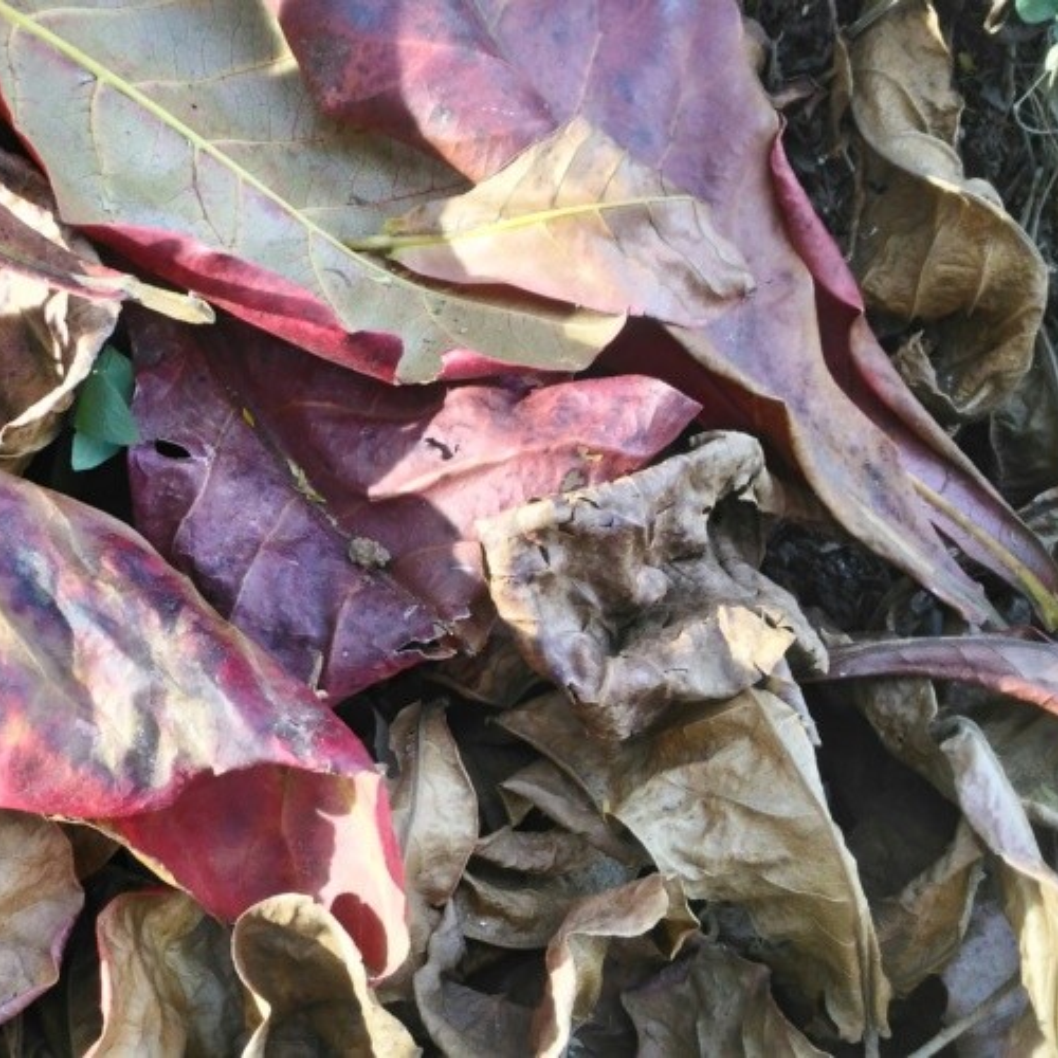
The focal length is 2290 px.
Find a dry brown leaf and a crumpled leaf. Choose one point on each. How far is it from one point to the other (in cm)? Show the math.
Dry brown leaf: at (578, 231), depth ≈ 46.8 cm
Crumpled leaf: at (356, 489), depth ≈ 48.2 cm
Gap in the image plane ≈ 6.9 cm
Depth gap = 48.2 - 46.8 = 1.4 cm
Straight-line distance = √(gap in the image plane² + depth gap²) = √(6.9² + 1.4²) = 7.0 cm
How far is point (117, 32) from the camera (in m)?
0.478
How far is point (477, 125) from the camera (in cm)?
47.7
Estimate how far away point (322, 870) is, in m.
0.455
